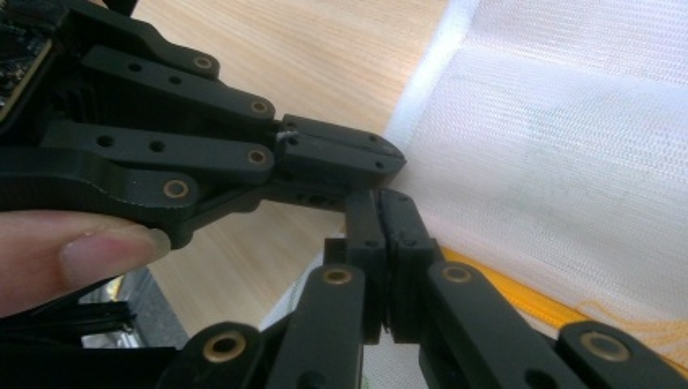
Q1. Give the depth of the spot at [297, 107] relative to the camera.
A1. Maybe 158 mm.

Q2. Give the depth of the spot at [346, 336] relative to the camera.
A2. Maybe 61 mm.

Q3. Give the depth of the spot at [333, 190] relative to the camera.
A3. Maybe 106 mm.

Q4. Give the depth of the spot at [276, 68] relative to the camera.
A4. Maybe 170 mm.

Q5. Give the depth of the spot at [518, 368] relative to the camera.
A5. Maybe 53 mm.

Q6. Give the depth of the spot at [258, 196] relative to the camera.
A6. Maybe 84 mm.

